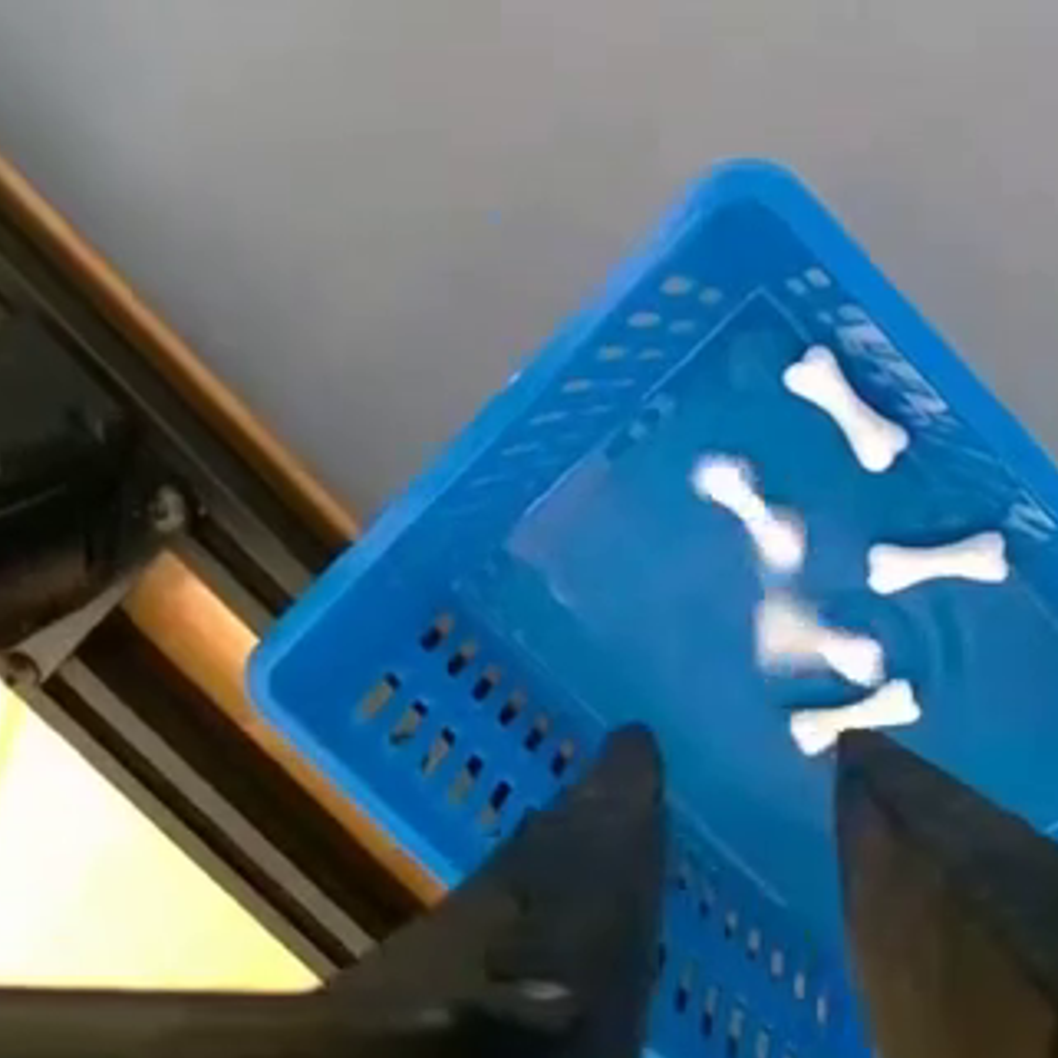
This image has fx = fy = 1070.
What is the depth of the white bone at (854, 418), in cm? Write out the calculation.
Physical size: about 2.6 cm
Edge pixels: (800, 361), (896, 461)
Size in pixels = sqrt((896 - 800)^2 + (461 - 361)^2) = 139 px
Depth = focal length * physical size / size in pixels = 1070 * 2.6 / 139 = 20.0 cm
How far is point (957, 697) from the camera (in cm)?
21.2
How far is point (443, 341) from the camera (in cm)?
20.6
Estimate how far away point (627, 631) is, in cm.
21.9
